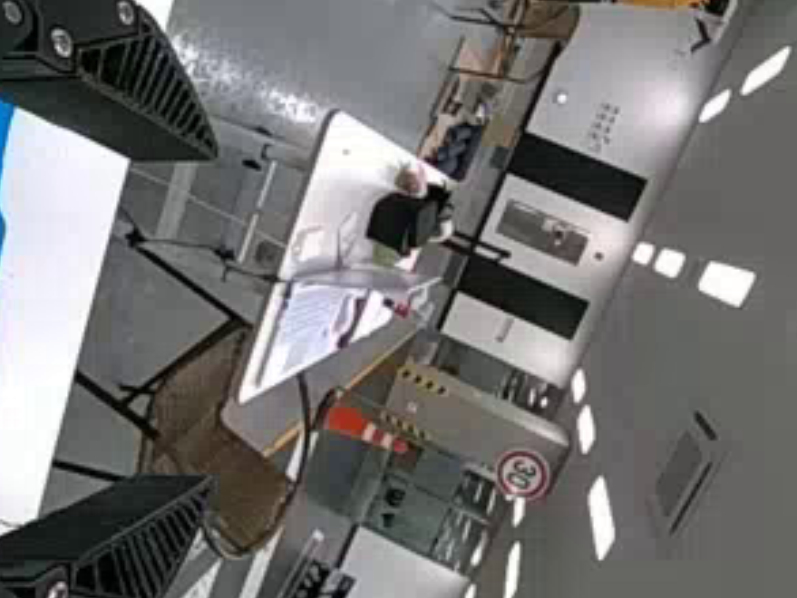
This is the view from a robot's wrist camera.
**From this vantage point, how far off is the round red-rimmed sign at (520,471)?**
Approximately 514.7 centimetres

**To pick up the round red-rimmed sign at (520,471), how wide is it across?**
Approximately 42.2 centimetres

